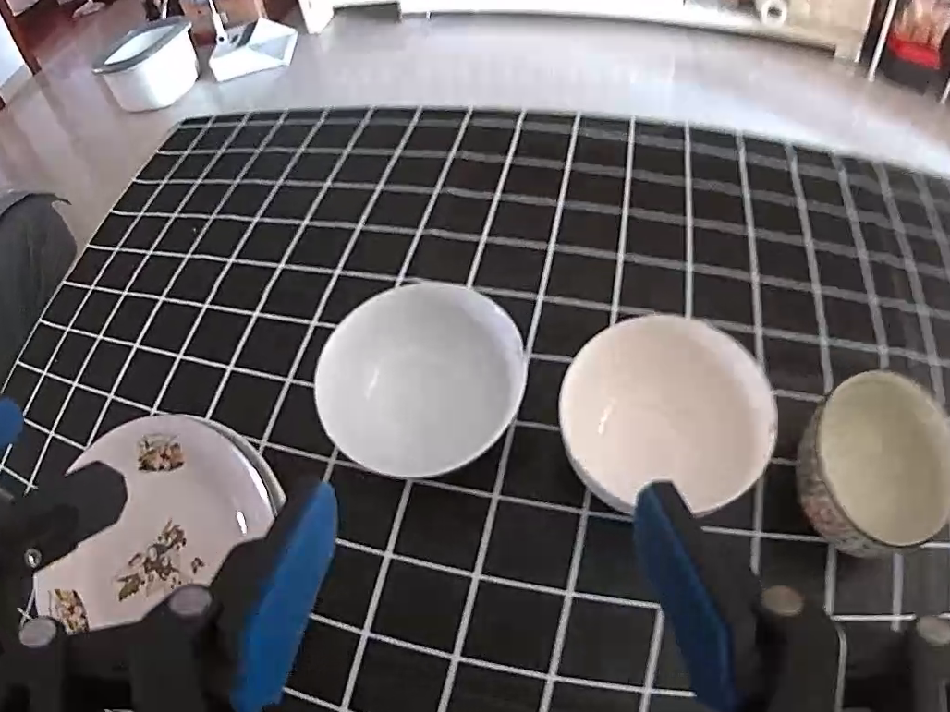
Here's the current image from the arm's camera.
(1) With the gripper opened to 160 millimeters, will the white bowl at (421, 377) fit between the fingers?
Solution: Yes.
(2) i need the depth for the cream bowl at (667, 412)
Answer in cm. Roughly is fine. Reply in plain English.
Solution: Relative to the camera, the cream bowl at (667, 412) sits at a depth of 29 centimeters.
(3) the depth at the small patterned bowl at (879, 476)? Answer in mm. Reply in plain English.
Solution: The small patterned bowl at (879, 476) has a depth from the camera of 243 millimeters.
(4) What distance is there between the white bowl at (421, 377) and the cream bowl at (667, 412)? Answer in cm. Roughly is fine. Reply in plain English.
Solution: The distance from the white bowl at (421, 377) to the cream bowl at (667, 412) is 13 centimeters.
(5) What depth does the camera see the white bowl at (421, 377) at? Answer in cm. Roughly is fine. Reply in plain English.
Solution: The white bowl at (421, 377) sits 31 centimeters from the camera.
